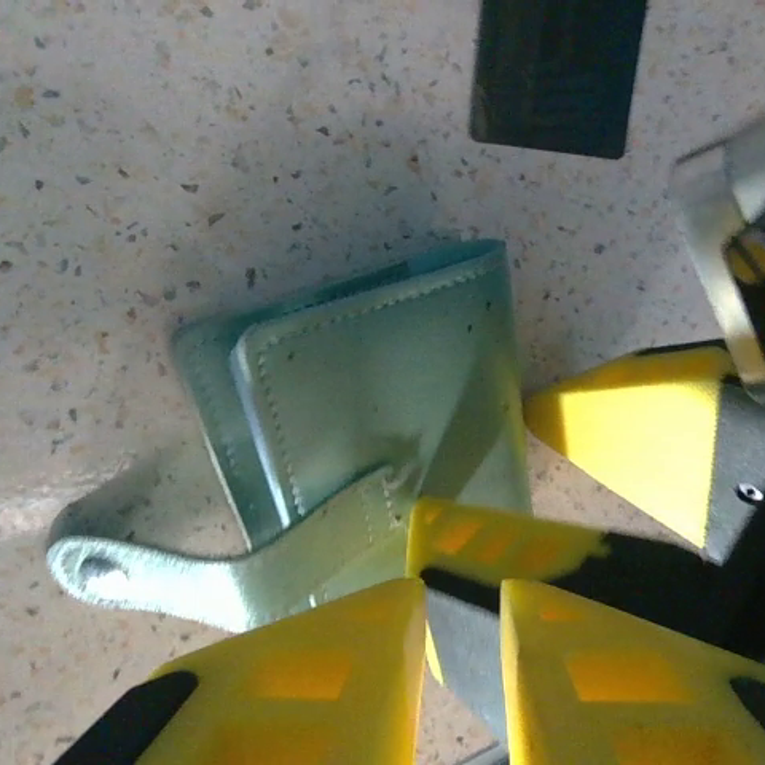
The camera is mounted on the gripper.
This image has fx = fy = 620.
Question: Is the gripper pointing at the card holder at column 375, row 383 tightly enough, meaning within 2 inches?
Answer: Yep

